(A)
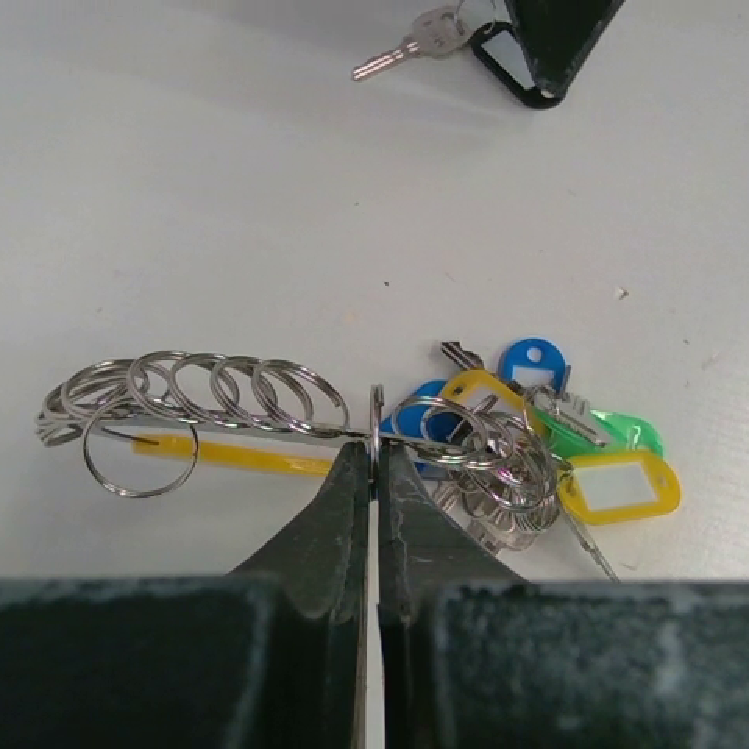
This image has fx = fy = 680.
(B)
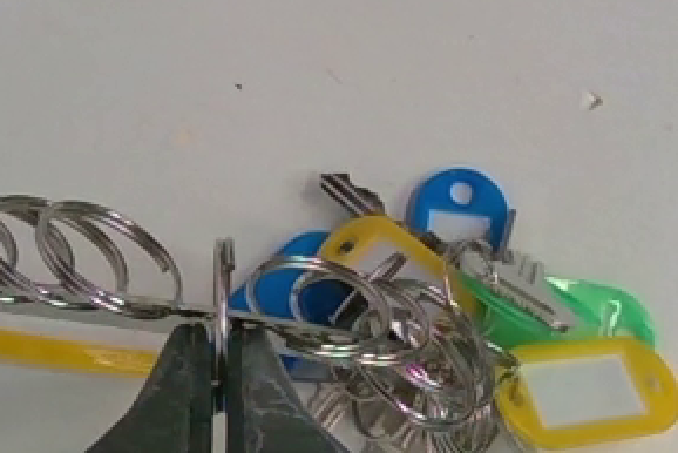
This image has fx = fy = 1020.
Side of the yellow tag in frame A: right.
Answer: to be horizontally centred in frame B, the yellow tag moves left.
